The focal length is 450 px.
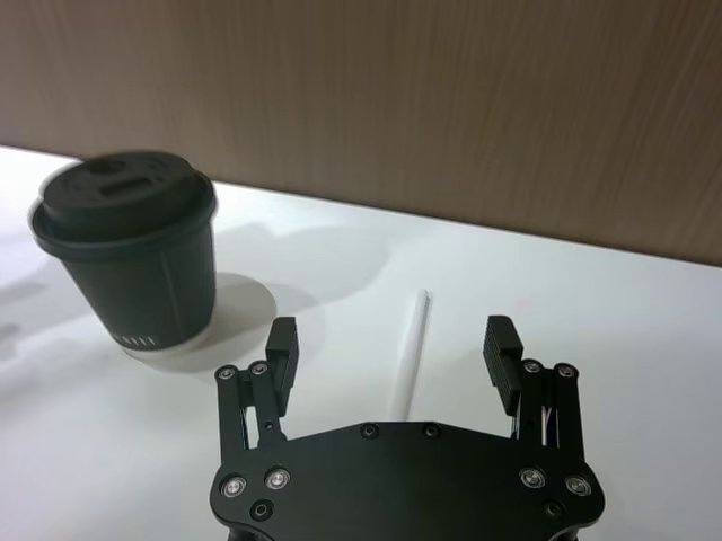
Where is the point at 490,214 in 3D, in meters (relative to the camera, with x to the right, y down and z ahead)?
(0.112, -0.049, 0.390)

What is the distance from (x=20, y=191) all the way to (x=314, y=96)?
329 mm

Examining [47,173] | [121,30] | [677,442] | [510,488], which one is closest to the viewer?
[510,488]

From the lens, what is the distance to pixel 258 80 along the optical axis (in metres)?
0.373

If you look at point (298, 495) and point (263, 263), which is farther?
point (263, 263)

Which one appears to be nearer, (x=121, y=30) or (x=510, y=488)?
(x=510, y=488)

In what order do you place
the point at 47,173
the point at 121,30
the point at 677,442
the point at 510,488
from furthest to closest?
1. the point at 47,173
2. the point at 121,30
3. the point at 677,442
4. the point at 510,488

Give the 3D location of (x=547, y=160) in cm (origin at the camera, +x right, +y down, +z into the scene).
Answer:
(14.6, -8.7, 34.8)

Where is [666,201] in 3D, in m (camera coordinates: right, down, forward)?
(0.236, -0.054, 0.341)

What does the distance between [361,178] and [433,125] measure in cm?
8.2

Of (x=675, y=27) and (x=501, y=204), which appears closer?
(x=675, y=27)

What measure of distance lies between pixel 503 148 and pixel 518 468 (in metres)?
0.294

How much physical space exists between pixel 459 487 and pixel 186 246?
0.182 m

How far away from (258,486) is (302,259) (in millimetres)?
262

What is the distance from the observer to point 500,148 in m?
0.353

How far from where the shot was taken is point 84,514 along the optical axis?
0.204 m

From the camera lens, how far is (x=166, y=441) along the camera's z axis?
234 mm

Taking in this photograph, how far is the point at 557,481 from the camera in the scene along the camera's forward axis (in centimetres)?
10.4

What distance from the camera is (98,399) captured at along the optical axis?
0.824 feet

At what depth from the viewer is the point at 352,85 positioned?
1.163ft

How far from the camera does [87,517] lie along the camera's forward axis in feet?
0.666

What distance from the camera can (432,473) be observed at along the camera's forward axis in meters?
0.107

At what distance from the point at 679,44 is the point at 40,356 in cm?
45.2
